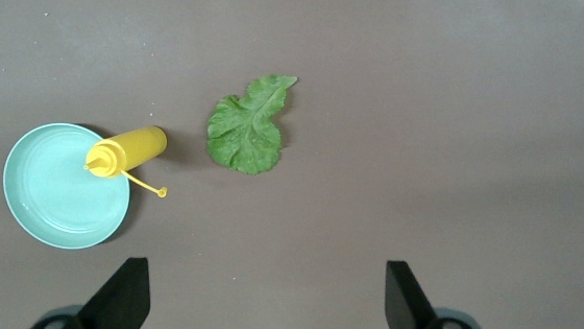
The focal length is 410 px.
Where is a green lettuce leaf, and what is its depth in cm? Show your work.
Position in the image: (248, 126)
Edges: (236, 170), (257, 78)
Size in pixels = √((257 − 236)² + (170 − 78)²) = 94 px
Physical size ≈ 14.1 cm
Depth = focal length × physical size ÷ size in pixels = 410 × 14.1 ÷ 94 = 61.5 cm
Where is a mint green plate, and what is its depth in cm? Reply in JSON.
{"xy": [61, 189], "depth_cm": 63.3}
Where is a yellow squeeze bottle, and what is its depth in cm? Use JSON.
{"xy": [128, 150], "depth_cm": 49.6}
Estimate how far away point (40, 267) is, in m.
0.660
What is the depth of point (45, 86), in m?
0.620
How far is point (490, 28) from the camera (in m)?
0.572
